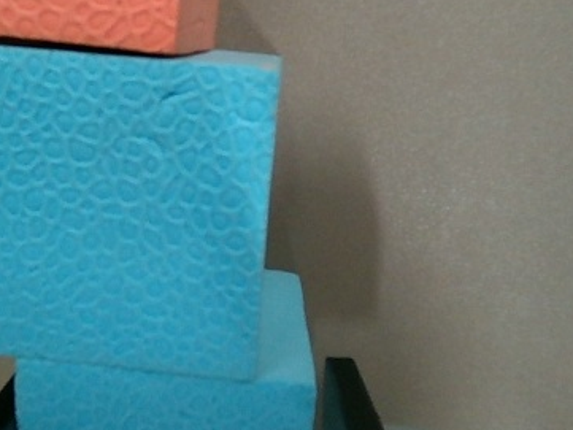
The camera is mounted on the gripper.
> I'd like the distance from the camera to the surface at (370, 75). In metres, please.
~0.161 metres
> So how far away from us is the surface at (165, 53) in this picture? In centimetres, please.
~10.1 centimetres
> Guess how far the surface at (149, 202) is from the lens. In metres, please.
~0.108 metres
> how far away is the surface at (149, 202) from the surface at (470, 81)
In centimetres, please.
~9.5 centimetres
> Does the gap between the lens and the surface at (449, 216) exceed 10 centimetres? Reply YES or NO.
YES
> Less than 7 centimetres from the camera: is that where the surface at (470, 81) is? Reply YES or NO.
NO
